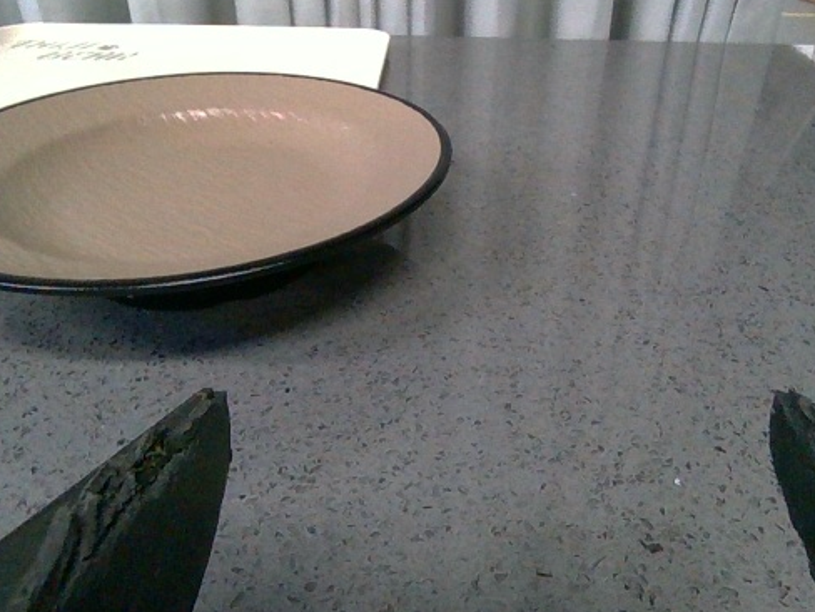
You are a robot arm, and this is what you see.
Q1. how far is the plate at [181, 181] away from the gripper tips
Report lengths in mm. Number only.
A1. 259

